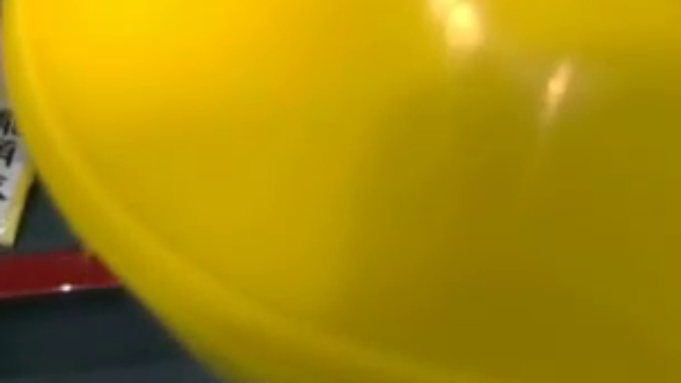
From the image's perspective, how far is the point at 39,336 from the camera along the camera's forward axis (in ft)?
3.621

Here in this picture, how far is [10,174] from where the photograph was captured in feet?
2.454

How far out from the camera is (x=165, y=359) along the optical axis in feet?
3.508

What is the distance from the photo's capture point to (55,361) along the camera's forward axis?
108.1cm

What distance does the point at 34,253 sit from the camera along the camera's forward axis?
724 mm

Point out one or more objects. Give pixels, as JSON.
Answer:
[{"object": "chip can", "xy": [585, 149]}]

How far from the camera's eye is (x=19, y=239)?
2.391 ft
